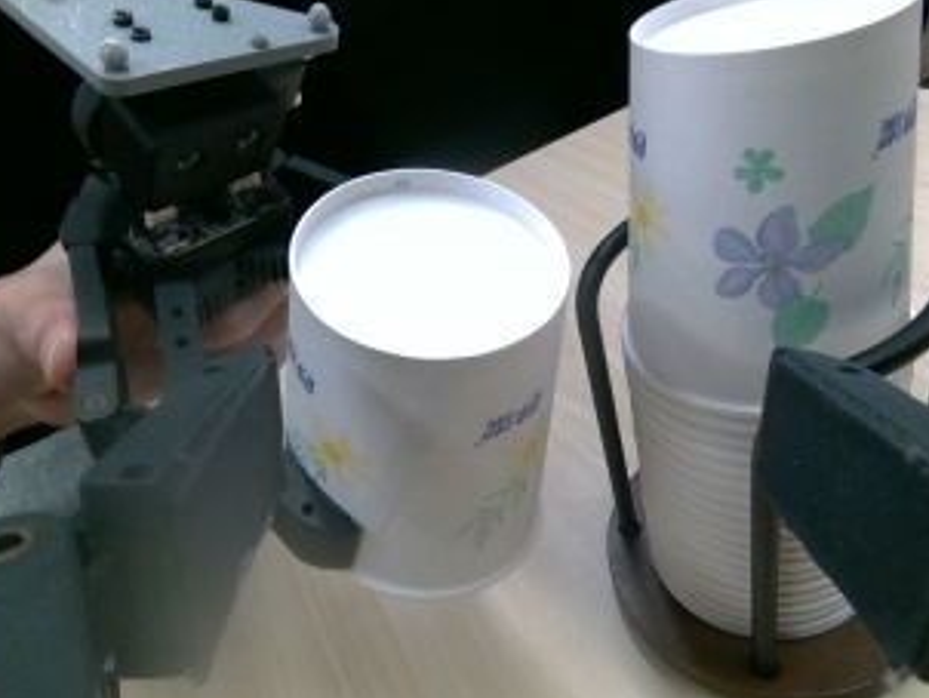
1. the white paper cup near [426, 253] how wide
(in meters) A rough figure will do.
Around 0.05 m, I'd say.
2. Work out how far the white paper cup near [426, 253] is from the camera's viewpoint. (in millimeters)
It's roughly 129 mm from the lens.
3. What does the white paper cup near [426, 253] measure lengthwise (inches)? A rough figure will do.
About 4 in.
